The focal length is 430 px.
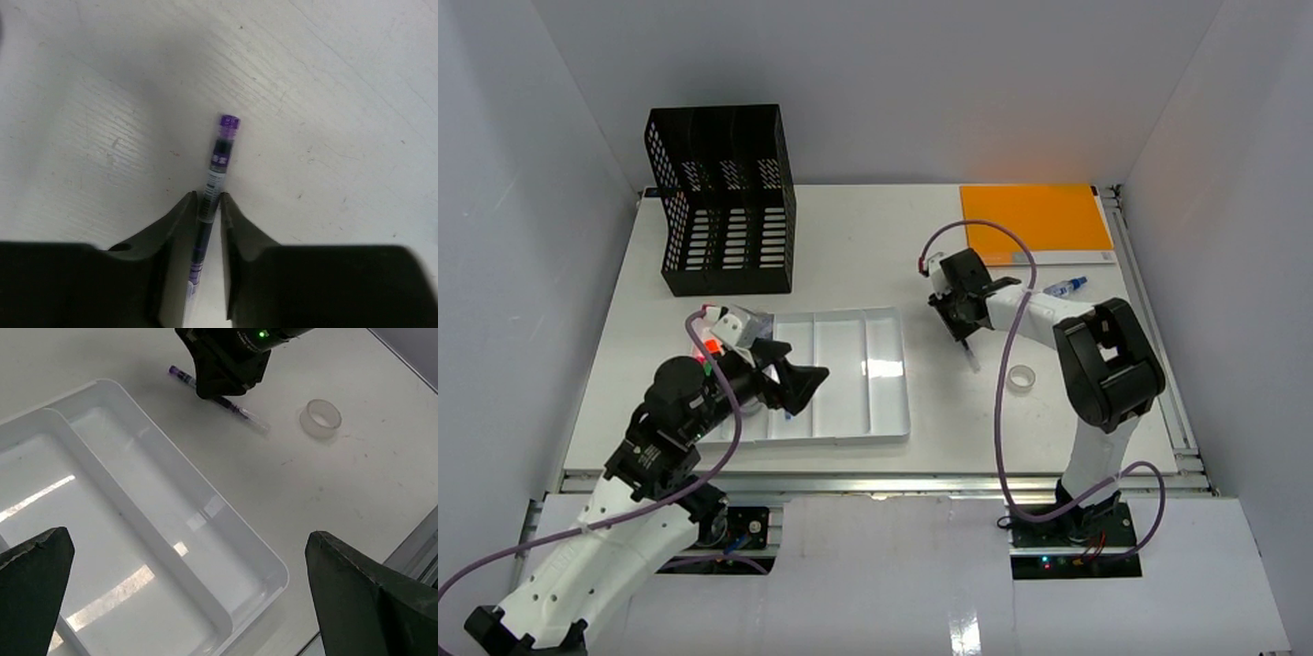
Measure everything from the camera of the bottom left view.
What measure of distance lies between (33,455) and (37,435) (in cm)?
2.2

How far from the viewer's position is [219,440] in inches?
19.41

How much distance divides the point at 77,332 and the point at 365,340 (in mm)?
455

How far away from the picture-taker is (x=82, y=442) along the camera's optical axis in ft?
1.282

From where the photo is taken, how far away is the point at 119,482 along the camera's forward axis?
1.373 ft

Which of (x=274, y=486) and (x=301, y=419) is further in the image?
(x=301, y=419)

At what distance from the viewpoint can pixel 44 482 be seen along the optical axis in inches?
15.36

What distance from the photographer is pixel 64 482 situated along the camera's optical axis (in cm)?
39.7

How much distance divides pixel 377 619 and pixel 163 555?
0.307 meters

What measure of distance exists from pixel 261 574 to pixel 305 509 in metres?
0.108

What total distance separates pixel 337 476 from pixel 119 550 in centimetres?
28.3

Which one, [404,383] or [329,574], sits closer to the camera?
[329,574]

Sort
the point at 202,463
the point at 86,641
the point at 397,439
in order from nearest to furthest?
the point at 86,641, the point at 202,463, the point at 397,439

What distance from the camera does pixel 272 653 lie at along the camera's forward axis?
389mm

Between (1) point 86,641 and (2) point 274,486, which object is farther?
(2) point 274,486

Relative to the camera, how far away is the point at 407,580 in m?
0.098

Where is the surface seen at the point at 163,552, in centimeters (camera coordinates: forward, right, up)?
(38.3, -5.0, -5.4)

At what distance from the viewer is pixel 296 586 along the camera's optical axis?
1.417 feet

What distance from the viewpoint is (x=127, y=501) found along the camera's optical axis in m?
0.387

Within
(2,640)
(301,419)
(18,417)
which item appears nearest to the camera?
(2,640)

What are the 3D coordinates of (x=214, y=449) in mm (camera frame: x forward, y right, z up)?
(484, -5, 48)

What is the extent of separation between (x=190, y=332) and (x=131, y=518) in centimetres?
17.9

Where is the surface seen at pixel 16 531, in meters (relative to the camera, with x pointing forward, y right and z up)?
(0.359, -0.172, -0.034)
